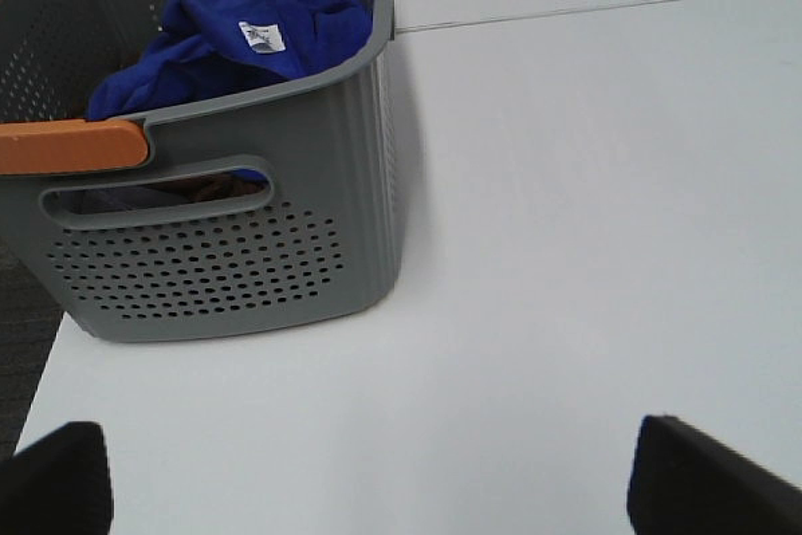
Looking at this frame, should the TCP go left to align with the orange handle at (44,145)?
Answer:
yes
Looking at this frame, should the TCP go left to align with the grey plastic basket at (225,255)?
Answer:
yes
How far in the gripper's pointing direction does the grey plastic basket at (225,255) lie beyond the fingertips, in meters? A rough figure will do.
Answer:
0.27
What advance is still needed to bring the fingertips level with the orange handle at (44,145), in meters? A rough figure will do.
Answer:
0.21
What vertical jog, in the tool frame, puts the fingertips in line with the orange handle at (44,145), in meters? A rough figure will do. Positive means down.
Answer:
-0.03
